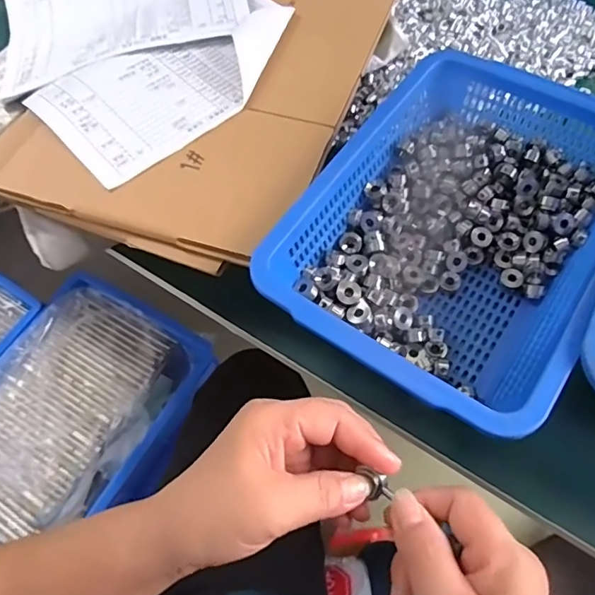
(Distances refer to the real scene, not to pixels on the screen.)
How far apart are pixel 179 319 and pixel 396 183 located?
0.559m

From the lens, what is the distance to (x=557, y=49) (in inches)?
22.18

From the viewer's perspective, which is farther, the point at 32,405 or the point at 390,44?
the point at 32,405

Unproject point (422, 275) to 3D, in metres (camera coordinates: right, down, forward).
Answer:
(0.114, -0.020, 0.450)

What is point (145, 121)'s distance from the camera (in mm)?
498

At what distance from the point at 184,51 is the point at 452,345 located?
0.413 meters

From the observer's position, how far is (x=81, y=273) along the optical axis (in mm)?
912

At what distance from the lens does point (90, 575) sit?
0.875ft

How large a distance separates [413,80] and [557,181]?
0.161m

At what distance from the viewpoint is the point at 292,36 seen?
1.813 feet

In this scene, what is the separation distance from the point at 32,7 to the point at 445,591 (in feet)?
2.431

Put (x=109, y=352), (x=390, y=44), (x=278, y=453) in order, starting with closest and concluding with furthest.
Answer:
(x=278, y=453)
(x=390, y=44)
(x=109, y=352)

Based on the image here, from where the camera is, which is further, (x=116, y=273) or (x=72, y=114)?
(x=116, y=273)

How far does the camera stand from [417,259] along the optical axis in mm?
453

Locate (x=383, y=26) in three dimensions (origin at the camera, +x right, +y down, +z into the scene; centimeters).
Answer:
(9.9, -30.8, 56.5)

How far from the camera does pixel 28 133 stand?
502mm

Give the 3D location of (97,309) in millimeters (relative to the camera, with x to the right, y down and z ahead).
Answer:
(-322, 19, 854)

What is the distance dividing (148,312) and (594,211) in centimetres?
68.5

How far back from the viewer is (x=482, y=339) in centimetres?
43.1

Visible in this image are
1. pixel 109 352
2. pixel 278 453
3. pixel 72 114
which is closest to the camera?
pixel 278 453

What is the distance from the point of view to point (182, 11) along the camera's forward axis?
56.8 centimetres

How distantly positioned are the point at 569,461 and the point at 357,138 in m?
0.315

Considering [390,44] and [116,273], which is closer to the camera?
[390,44]
